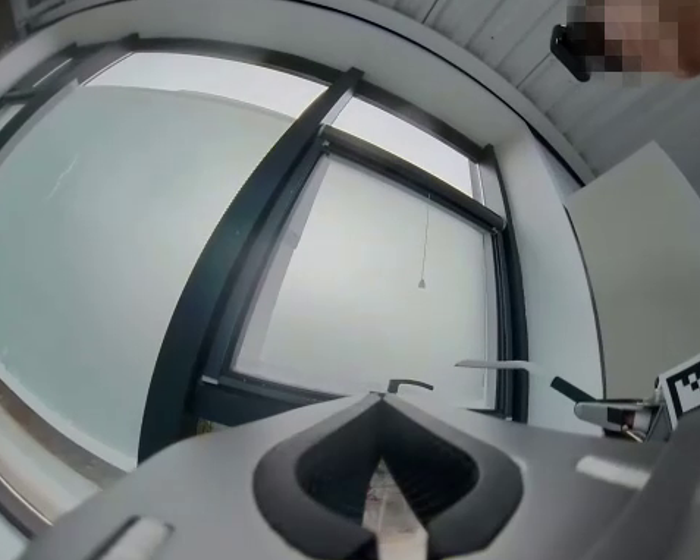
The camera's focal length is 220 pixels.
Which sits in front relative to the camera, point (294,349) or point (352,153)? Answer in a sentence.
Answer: Looking at point (294,349) and point (352,153), the camera sits closer to point (294,349).
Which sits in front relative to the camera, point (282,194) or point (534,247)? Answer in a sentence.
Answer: Looking at point (282,194) and point (534,247), the camera sits closer to point (282,194).
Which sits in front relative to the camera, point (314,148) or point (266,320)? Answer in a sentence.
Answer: Looking at point (314,148) and point (266,320), the camera sits closer to point (266,320).
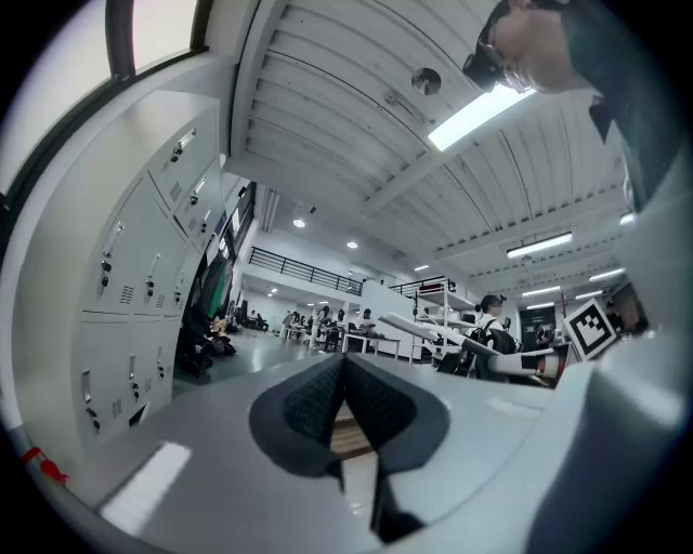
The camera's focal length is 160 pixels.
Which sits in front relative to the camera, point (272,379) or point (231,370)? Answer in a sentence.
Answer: Looking at point (272,379) and point (231,370), the camera sits closer to point (272,379).
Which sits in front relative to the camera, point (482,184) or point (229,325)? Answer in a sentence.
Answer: Looking at point (482,184) and point (229,325), the camera sits closer to point (482,184).
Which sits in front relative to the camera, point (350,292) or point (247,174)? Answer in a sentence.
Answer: Looking at point (350,292) and point (247,174), the camera sits closer to point (247,174).
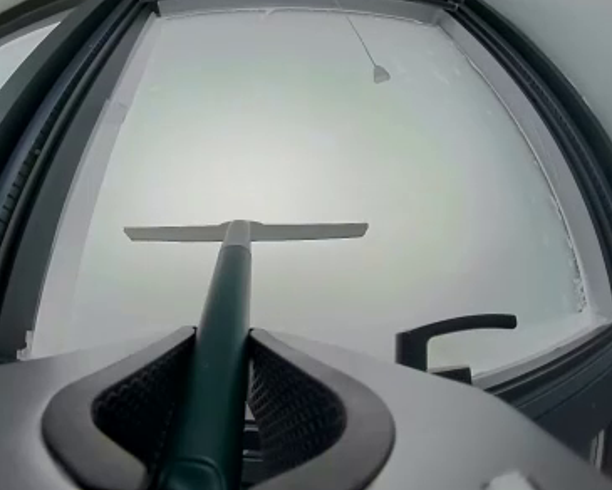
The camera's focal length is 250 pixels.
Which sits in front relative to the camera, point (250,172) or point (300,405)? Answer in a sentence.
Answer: Looking at point (250,172) and point (300,405), the camera sits closer to point (300,405).
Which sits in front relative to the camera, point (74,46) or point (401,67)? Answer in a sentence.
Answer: Looking at point (74,46) and point (401,67), the camera sits closer to point (74,46).
